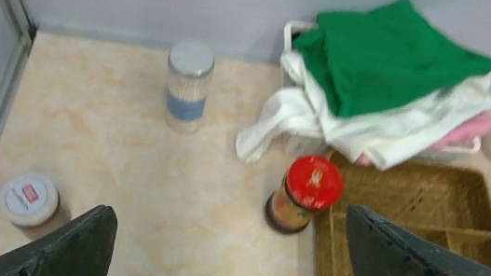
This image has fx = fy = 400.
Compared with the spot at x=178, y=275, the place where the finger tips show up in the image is higher.
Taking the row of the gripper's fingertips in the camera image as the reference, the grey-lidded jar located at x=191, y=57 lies above it.
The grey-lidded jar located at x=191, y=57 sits 38 cm from the gripper's fingertips.
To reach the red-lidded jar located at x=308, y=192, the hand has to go right.
